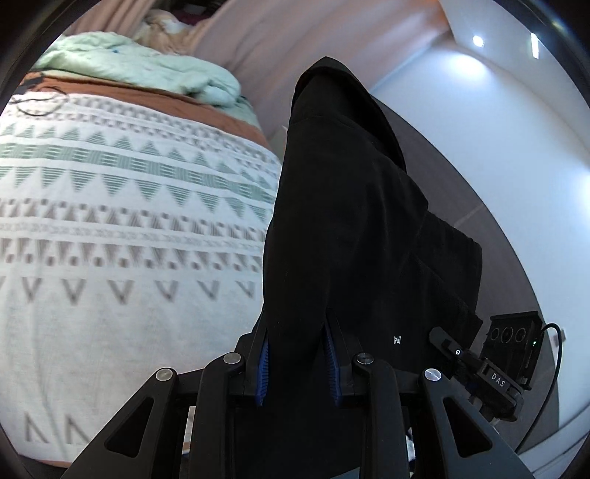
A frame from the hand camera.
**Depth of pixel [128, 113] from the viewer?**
18 inches

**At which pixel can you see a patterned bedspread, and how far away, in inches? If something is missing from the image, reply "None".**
[111, 221], 12 inches

